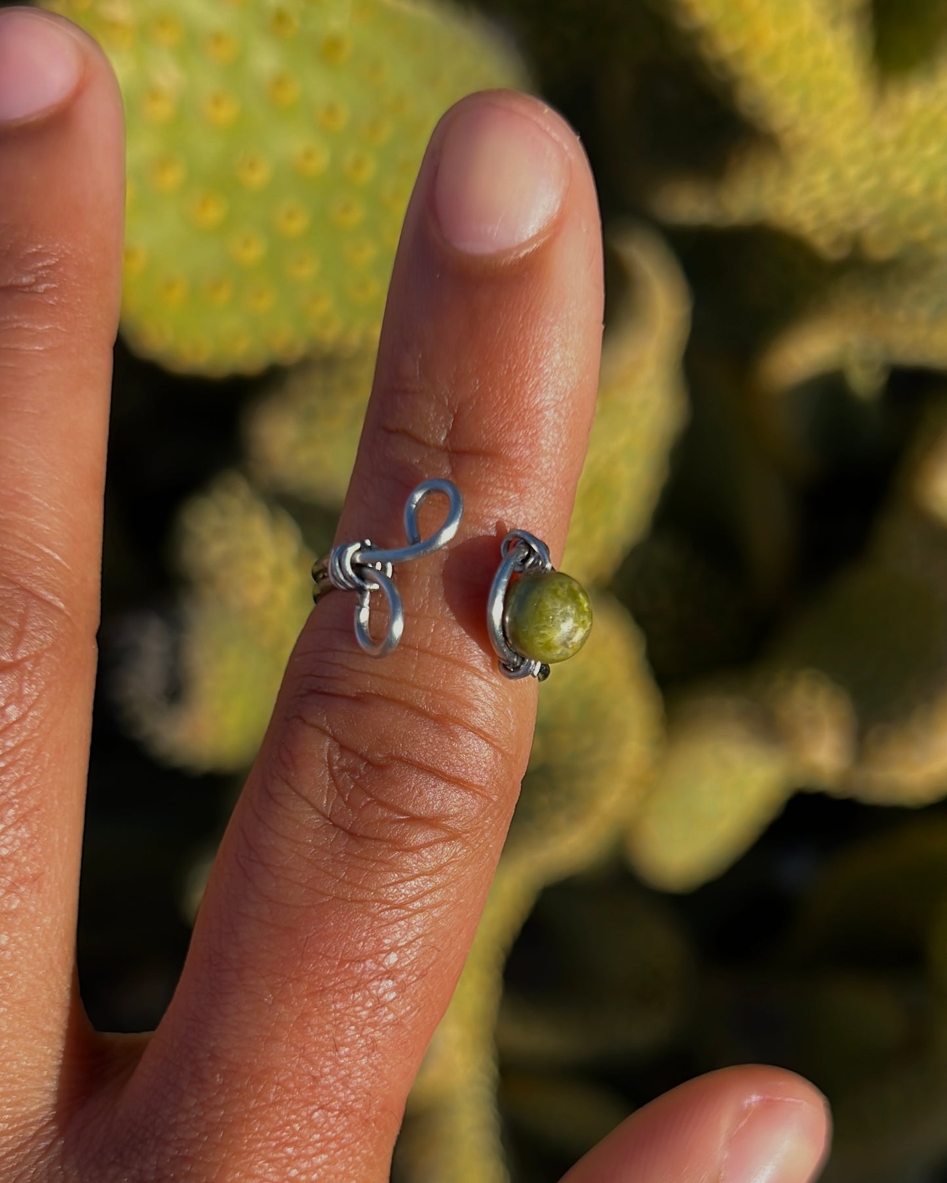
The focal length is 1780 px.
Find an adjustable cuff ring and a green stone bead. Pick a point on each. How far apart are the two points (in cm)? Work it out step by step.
Adjustable cuff ring: at (381, 566), depth ≈ 13.6 cm
Green stone bead: at (547, 616), depth ≈ 12.9 cm
Gap in the image plane ≈ 1.3 cm
Depth gap = 13.6 - 12.9 = 0.7 cm
Straight-line distance = √(gap in the image plane² + depth gap²) = √(1.3² + 0.7²) = 1.5 cm
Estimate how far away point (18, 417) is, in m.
0.142
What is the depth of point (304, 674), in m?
0.139
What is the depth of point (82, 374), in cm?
14.5
